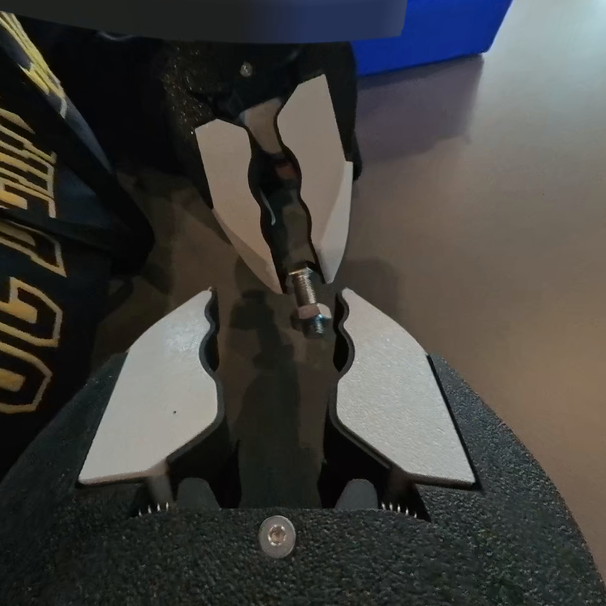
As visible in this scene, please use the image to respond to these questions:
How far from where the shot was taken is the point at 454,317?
0.591 ft

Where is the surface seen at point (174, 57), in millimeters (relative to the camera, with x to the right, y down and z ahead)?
(-64, -119, 155)

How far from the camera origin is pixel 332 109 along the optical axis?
0.490 feet

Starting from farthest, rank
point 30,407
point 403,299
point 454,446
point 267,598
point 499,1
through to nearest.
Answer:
point 499,1 → point 403,299 → point 30,407 → point 454,446 → point 267,598

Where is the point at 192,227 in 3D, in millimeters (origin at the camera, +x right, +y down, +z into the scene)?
(-82, -55, 227)

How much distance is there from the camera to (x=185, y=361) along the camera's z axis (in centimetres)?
8.4

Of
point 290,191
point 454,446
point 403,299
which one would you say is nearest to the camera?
point 454,446

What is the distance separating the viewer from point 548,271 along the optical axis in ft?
0.638

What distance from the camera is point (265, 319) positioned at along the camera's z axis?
0.602ft

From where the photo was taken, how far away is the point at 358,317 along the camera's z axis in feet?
0.353

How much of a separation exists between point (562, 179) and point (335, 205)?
7.32 inches

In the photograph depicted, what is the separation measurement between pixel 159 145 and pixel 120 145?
0.049 metres

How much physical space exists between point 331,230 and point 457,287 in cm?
8.8

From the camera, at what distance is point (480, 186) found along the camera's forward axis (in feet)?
0.773

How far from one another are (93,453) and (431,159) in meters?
0.277

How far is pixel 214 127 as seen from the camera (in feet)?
0.514

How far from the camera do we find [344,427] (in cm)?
6.9

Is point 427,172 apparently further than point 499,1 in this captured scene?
No

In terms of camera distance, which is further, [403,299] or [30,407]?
[403,299]

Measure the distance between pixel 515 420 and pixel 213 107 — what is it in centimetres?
20.9

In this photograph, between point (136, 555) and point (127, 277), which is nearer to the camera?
point (136, 555)

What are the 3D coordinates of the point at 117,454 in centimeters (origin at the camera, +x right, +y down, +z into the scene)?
(-3.8, 3.1, 5.9)

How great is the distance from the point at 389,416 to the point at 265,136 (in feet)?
0.539
